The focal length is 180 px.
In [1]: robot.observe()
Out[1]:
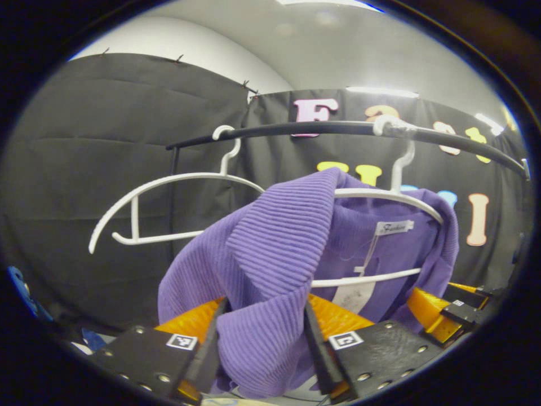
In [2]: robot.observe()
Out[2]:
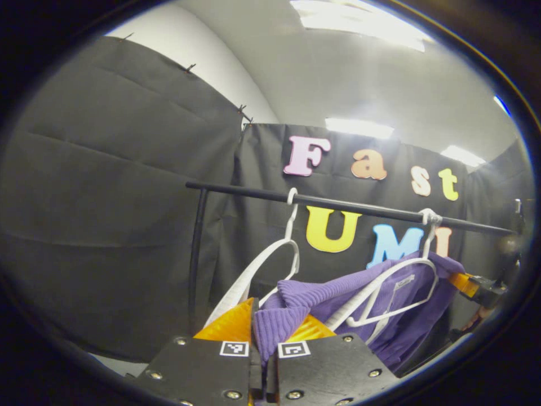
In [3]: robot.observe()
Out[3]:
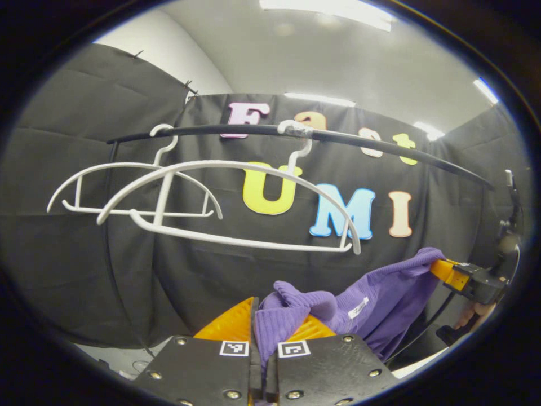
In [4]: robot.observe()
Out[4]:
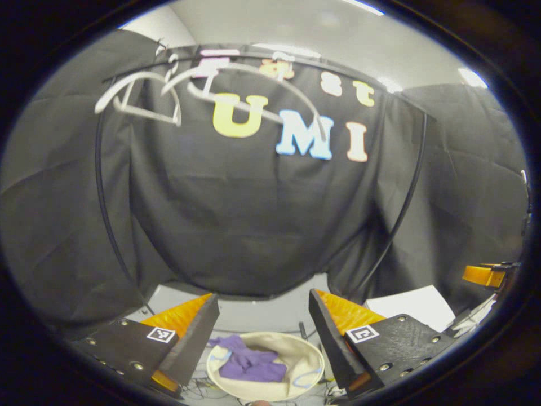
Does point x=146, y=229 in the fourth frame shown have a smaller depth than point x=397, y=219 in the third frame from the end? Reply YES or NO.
NO
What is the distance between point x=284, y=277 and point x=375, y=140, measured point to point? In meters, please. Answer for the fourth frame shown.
1.398
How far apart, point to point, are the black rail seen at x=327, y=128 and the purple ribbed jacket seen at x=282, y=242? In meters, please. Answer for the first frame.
0.167
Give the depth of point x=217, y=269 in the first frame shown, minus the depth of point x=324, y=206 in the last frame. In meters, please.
-1.090
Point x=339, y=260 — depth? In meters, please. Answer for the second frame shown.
0.926
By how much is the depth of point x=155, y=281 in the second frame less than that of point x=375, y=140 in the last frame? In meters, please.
0.500
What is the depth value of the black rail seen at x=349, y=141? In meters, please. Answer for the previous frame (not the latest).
0.230
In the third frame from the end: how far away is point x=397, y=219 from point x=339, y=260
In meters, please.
0.775
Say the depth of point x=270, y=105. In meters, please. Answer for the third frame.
1.090
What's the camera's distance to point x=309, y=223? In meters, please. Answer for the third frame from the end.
1.034
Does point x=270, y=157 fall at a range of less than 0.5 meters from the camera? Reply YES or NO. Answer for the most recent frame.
NO
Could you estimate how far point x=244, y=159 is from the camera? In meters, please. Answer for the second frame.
1.146
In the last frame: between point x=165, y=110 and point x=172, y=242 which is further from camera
point x=172, y=242
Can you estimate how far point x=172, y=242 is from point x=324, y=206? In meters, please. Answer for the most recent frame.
1.069
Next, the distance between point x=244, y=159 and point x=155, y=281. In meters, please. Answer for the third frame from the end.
0.970
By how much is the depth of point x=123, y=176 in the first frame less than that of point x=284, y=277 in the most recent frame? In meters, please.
0.661
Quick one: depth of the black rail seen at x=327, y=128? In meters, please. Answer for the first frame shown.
0.187
